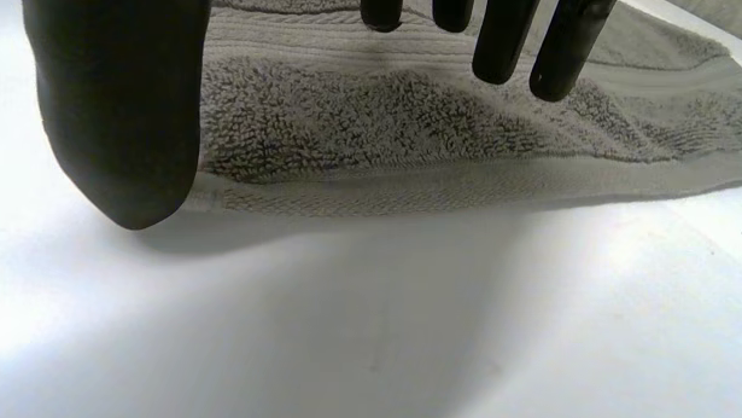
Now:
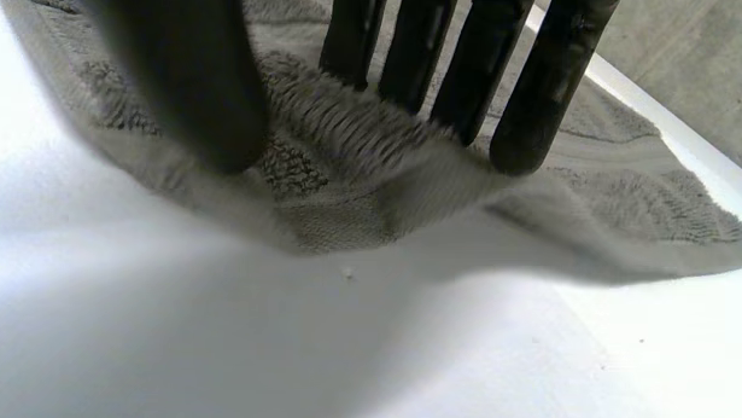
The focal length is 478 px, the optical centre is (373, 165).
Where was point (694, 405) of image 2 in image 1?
out of view
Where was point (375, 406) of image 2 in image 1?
[539, 275]
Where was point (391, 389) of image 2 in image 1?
[547, 264]
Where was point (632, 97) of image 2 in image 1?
[691, 27]
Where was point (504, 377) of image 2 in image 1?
[631, 255]
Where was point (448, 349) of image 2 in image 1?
[581, 237]
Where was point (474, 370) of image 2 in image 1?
[606, 250]
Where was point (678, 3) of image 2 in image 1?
out of view
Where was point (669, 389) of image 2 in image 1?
out of view
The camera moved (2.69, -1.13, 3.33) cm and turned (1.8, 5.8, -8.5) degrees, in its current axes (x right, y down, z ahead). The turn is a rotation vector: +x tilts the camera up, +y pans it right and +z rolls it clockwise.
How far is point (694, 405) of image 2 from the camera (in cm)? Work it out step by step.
Same point in image 1: out of view, so can't triangulate
Depth by eye ≈ 15.3 cm
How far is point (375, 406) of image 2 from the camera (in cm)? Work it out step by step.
Same point in image 1: (539, 275)
Lens distortion: small
With the camera's turn undone = (539, 275) rotated by (-1.8, -5.8, 8.5) degrees = (469, 307)
Parallax in y = 307 - 406 = -99 px
Pixels from centre = 307 - 165 = 142 px
Depth = (focal length · move down - pixels from centre · move ahead) / parallax = (478 · (-1.13) - 142 · 3.33) / (-99) = (-540.14 - 472.86) / (-99) = -1013 / (-99) = 10.2 cm
